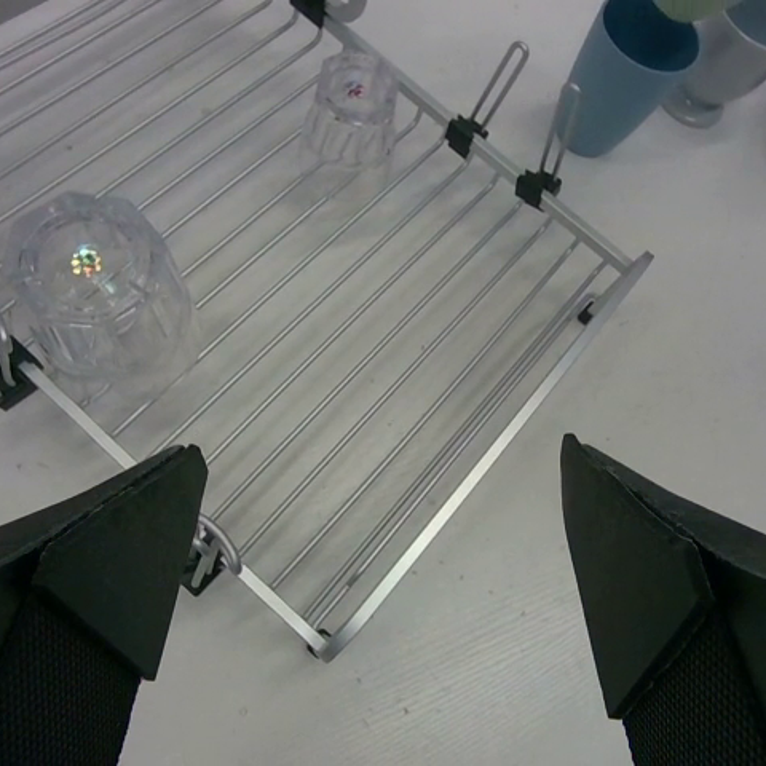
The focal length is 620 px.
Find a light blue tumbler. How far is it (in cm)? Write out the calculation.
Pixel: (642, 40)
Edge pixels: (579, 56), (659, 104)
Size in pixels = sqrt((659 - 579)**2 + (104 - 56)**2) = 93 px
Actual size ~ 6.8 cm
Distance from the camera = focal length * actual size / size in pixels = 620 * 6.8 / 93 = 45.3 cm
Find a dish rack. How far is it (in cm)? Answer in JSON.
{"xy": [390, 331], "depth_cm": 43.2}
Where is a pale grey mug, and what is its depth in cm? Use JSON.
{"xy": [747, 40], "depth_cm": 46.4}
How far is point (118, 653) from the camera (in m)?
0.108
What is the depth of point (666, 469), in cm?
43.9
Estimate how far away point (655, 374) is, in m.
0.462
